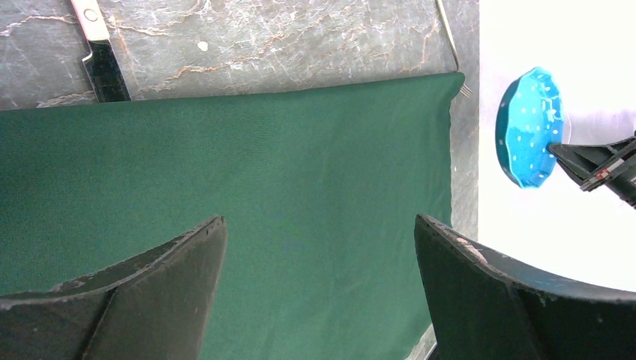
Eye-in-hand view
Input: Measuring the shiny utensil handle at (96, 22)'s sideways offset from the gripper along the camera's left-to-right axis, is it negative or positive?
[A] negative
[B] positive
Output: [A]
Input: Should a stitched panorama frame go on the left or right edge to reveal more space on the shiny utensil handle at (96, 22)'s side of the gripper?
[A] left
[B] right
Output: [A]
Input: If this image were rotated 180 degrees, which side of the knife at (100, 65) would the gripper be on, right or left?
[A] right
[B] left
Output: [B]
